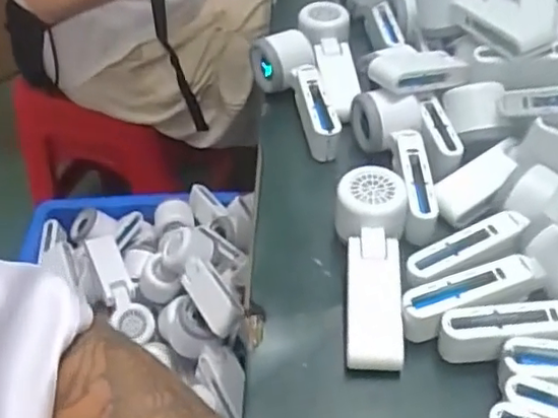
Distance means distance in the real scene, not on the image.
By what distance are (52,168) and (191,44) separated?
50.1 centimetres

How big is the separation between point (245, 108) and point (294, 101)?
48.0 centimetres

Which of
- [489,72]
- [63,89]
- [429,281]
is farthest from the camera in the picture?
[63,89]

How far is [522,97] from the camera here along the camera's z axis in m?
0.539

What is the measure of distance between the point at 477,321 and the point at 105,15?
73.4cm

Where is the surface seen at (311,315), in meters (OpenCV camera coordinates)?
(0.025, 0.080, 0.486)

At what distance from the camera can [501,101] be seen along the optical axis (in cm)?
55.4

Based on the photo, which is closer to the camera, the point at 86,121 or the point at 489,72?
the point at 489,72

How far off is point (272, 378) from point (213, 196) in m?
0.565

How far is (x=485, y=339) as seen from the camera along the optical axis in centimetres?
43.0

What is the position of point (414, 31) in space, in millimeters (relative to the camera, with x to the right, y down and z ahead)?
(156, -205, 717)

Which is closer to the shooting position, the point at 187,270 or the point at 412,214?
the point at 412,214

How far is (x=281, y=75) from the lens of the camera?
661mm

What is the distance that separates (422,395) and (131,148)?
0.843 m

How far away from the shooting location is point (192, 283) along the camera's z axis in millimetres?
800

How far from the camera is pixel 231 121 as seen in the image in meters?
1.107

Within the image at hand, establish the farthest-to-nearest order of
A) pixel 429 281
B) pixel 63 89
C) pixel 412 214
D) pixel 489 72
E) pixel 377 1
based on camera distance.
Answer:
pixel 63 89, pixel 377 1, pixel 489 72, pixel 412 214, pixel 429 281

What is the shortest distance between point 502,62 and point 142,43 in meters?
0.581

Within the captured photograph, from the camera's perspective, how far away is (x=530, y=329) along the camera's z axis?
1.406ft

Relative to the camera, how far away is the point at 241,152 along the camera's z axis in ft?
4.088

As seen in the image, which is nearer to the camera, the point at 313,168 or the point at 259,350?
the point at 259,350

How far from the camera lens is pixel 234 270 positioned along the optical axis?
32.64 inches

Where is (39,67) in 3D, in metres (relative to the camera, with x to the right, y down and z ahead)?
(-0.399, -0.237, 1.056)
